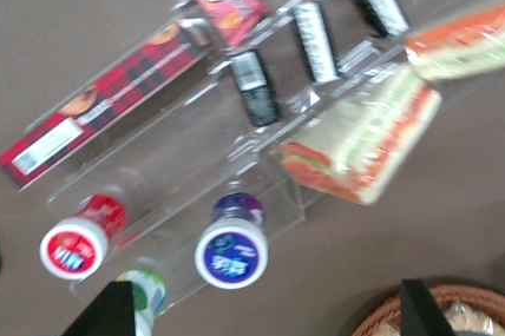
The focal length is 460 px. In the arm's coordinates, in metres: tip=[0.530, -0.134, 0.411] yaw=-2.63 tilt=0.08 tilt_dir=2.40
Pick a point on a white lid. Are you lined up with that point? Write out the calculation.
White lid: at (73, 250)
Where the gripper would land: (283, 121)
Error right in the picture ~ -0.194 m
Error up in the picture ~ -0.105 m
Picture right, in the arm's axes = (cos(yaw), sin(yaw)) = (cos(-2.63), sin(-2.63)) = (-0.872, -0.490)
Picture up, in the arm's axes = (-sin(yaw), cos(yaw)) = (0.490, -0.872)
Move = error right * picture right + error up * picture up = -0.194 * (-0.872, -0.490) + (-0.105) * (0.490, -0.872) = (0.118, 0.187) m
Target = tip + move = (0.530, -0.134) + (0.118, 0.187) = (0.648, 0.053) m
Length of the move = sqrt(0.118**2 + 0.187**2) = 0.221 m
Lined up (within 0.02 m)? 0.221 >= 0.02, so no
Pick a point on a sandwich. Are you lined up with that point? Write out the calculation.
Sandwich: at (348, 151)
Where the gripper would land: (283, 121)
Error right in the picture ~ 0.049 m
Error up in the picture ~ -0.001 m
Picture right, in the arm's axes = (cos(yaw), sin(yaw)) = (cos(-2.63), sin(-2.63)) = (-0.872, -0.490)
Picture up, in the arm's axes = (-sin(yaw), cos(yaw)) = (0.490, -0.872)
Move = error right * picture right + error up * picture up = 0.049 * (-0.872, -0.490) + (-0.001) * (0.490, -0.872) = (-0.043, -0.023) m
Target = tip + move = (0.530, -0.134) + (-0.043, -0.023) = (0.487, -0.157) m
Length of the move = sqrt((-0.043)**2 + (-0.023)**2) = 0.049 m
Lined up (within 0.02 m)? 0.049 >= 0.02, so no
